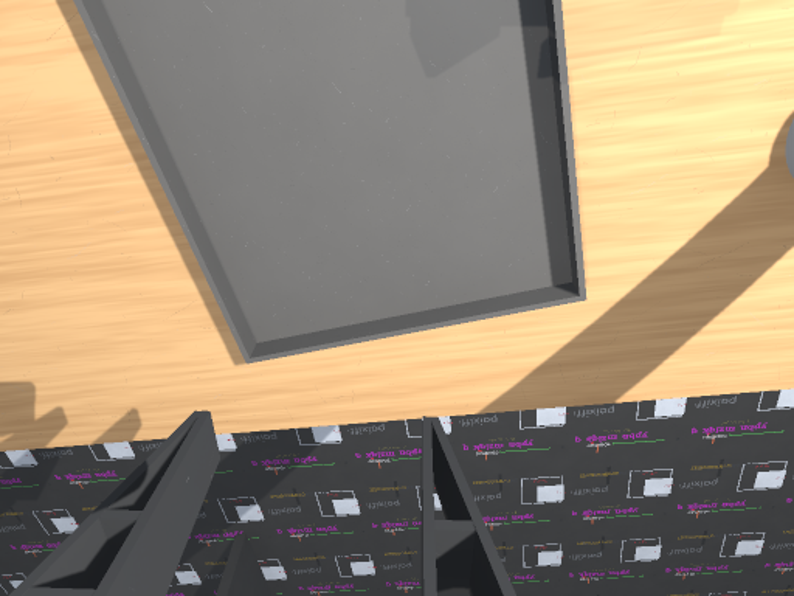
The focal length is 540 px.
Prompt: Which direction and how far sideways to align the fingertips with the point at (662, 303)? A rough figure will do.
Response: Probably 210 mm to the right.

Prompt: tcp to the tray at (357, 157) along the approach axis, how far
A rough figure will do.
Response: 270 mm or so.

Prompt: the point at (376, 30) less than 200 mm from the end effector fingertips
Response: Nope.

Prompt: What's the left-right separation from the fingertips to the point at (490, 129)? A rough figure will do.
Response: From here, 68 mm to the right.

